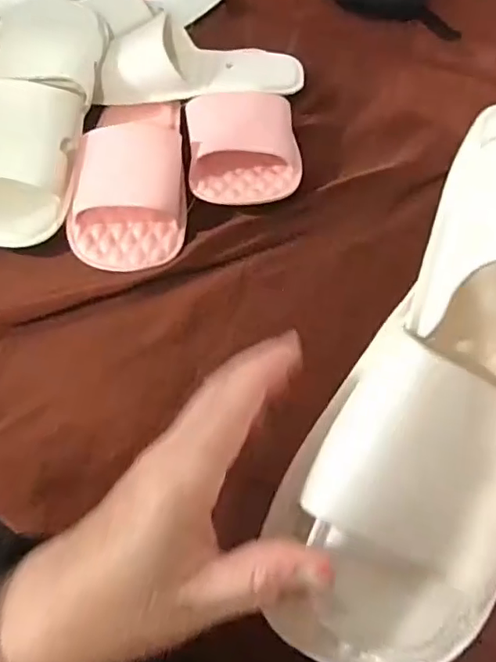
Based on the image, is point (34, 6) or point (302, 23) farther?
point (302, 23)

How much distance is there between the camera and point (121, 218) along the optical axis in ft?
1.57

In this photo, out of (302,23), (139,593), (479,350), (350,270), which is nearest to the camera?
(139,593)

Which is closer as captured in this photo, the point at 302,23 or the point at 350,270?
the point at 350,270

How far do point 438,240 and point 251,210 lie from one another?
23.9 cm

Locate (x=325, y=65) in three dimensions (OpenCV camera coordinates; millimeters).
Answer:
(86, -301, 605)

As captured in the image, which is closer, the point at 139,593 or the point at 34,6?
the point at 139,593

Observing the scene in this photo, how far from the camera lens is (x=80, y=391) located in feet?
1.34

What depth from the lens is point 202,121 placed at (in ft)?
1.60

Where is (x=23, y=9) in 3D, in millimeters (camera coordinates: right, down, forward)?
(-231, -330, 535)

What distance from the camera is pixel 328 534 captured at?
252mm

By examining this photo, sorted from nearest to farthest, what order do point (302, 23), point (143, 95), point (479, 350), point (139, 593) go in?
point (139, 593)
point (479, 350)
point (143, 95)
point (302, 23)

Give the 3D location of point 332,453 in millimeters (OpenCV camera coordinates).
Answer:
(35, 49, 256)

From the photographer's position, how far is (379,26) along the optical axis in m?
0.65

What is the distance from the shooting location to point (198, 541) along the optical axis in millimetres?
233

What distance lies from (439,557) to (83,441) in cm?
23.9

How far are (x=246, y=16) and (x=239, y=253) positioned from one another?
0.36 meters

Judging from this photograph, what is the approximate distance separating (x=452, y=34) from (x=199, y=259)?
454mm

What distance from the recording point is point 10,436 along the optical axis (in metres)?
0.39

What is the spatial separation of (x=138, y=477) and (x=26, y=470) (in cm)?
17.6

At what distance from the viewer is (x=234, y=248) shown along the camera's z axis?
1.546 feet

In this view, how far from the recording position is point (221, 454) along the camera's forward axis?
237 mm

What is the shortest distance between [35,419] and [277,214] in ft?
0.82
